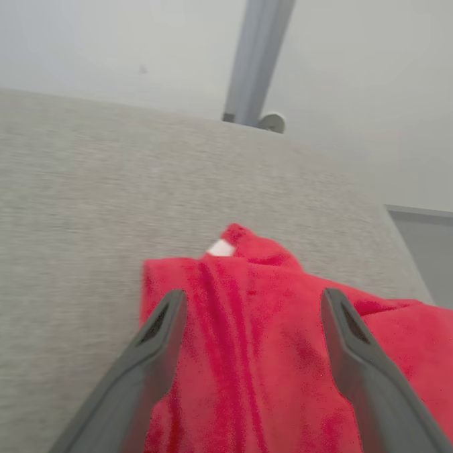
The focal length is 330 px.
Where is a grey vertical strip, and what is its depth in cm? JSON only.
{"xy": [260, 44], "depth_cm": 39.8}
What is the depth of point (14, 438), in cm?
12.2
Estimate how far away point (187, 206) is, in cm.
22.6
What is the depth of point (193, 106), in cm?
44.4
